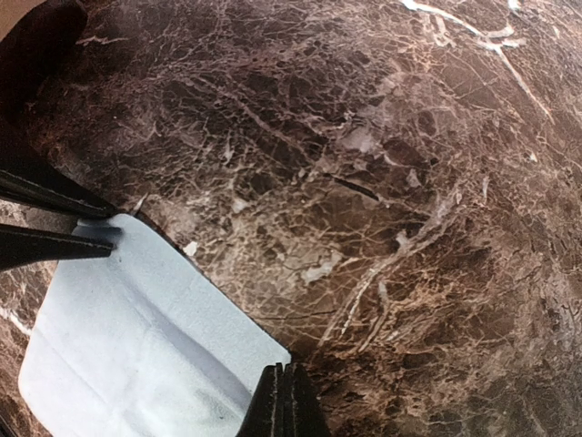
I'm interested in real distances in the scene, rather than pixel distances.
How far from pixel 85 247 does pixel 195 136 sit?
62 mm

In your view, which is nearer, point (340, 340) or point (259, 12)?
point (340, 340)

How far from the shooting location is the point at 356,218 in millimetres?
108

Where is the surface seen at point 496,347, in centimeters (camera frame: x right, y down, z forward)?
(8.2, 4.9, 9.3)

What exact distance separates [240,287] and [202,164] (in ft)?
0.164

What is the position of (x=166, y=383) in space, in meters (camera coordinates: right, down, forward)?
(-0.046, 0.065, 0.106)

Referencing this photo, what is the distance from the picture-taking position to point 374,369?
0.099 meters

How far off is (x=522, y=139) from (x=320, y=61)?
0.310ft

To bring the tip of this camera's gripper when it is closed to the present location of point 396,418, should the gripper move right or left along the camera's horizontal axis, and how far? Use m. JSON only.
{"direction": "right", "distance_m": 0.042}

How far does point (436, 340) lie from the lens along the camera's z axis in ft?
0.320

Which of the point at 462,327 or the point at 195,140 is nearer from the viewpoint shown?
the point at 462,327

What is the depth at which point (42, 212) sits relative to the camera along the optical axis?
129 mm

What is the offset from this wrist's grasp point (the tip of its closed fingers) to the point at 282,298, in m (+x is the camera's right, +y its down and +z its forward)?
(0.000, -0.024, 0.014)

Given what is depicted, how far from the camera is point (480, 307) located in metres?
0.097

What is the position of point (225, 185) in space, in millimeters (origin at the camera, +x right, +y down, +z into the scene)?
(-22, -13, 117)

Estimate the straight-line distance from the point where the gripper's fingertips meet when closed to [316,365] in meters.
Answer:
0.014

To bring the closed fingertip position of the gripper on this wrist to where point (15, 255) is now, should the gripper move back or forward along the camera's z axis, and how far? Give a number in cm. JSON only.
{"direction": "back", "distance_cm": 2.4}

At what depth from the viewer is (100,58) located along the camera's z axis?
140 mm

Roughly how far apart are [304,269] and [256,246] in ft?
0.062

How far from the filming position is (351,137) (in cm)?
11.3

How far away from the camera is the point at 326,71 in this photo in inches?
4.70

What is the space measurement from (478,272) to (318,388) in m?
0.072

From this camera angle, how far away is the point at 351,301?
10.4 centimetres

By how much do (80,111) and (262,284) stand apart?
13.1 cm
